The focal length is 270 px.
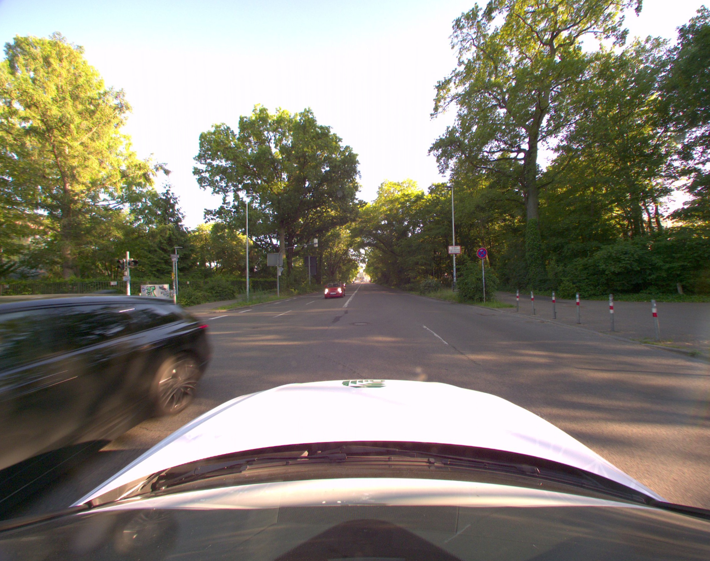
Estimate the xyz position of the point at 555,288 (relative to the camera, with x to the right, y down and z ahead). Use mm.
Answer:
(13609, 659, 18531)

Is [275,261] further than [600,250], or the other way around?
[275,261]

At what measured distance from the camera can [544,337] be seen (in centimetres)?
678

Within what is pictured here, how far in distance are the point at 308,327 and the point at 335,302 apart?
1055 centimetres

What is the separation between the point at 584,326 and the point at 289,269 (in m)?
30.5

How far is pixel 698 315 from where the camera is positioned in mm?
8909

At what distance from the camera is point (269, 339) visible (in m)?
7.13

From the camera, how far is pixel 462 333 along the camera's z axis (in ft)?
24.3

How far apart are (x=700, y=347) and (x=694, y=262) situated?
12.6m

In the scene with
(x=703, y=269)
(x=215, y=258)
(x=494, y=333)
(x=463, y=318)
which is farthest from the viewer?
(x=215, y=258)

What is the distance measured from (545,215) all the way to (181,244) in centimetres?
3429

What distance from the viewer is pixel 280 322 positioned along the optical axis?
10.1 metres

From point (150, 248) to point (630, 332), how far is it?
3190cm

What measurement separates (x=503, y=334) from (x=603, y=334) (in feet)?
8.44

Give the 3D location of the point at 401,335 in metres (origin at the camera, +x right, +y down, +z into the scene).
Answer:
(1.12, 1.49, 7.07)

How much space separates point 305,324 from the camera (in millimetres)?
9291

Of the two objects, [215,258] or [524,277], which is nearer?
[524,277]

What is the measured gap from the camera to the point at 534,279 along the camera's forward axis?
20.4 meters

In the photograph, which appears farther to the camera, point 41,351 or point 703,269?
point 703,269

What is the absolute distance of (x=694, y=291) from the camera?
527 inches

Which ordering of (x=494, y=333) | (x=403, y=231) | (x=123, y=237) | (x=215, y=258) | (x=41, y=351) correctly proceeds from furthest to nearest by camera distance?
(x=215, y=258)
(x=403, y=231)
(x=123, y=237)
(x=494, y=333)
(x=41, y=351)

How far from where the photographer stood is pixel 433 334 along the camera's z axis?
7.09m

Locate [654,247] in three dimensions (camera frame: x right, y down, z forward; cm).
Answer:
(1752, -184, 1580)
